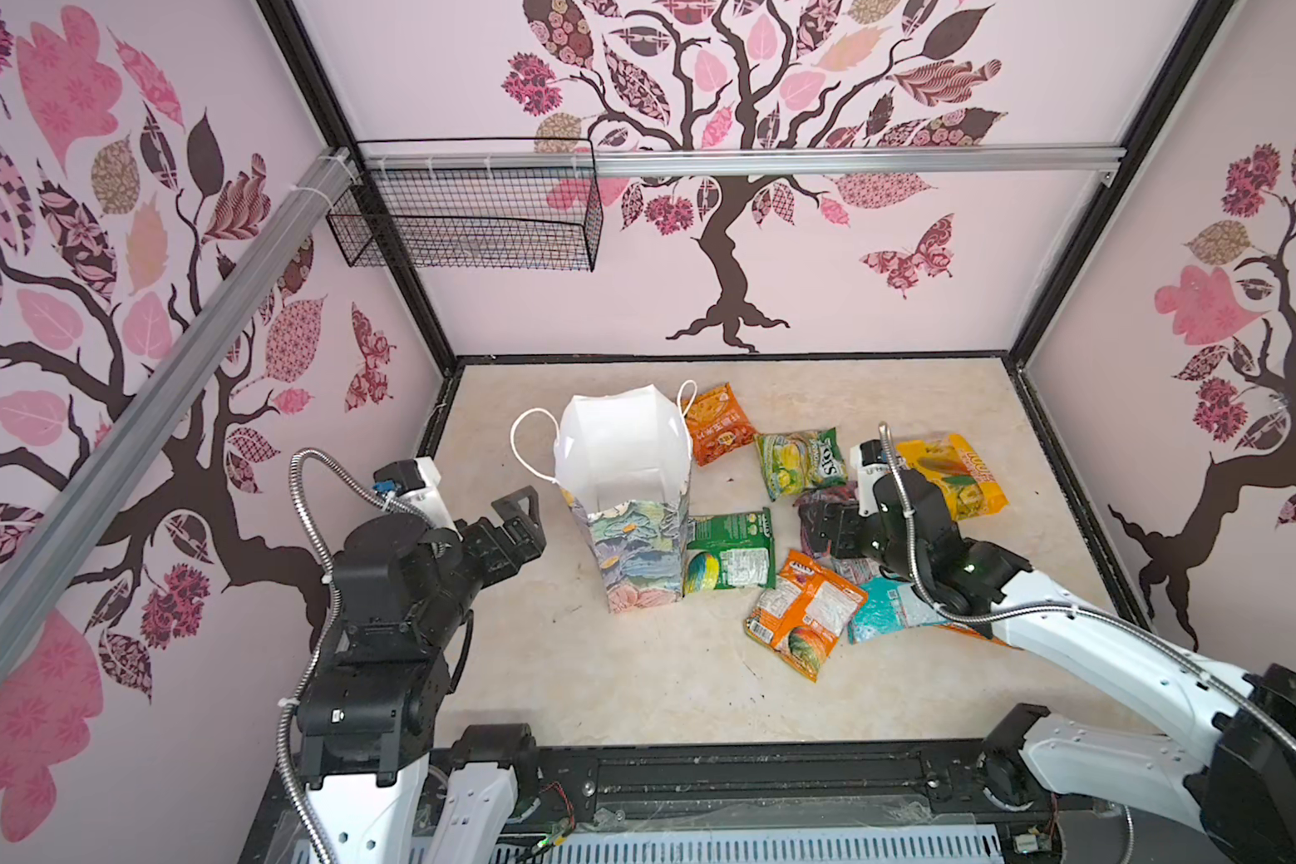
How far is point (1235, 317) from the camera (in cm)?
77.6
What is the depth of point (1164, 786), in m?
0.49
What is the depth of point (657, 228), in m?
1.06
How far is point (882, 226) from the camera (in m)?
1.07
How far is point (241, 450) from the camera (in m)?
0.72
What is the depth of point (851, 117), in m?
0.91
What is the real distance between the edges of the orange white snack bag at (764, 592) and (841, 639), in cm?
12.4
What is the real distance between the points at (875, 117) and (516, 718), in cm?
100.6
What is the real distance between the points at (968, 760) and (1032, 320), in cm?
81.7
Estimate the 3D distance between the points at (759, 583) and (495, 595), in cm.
40.2
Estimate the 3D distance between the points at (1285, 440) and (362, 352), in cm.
128.0
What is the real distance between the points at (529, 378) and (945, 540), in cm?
86.6
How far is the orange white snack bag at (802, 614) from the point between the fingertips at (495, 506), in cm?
45.6
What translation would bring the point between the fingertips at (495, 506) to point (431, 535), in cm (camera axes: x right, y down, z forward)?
2.3, -1.0, -20.3
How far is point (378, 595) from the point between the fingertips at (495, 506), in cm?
23.3
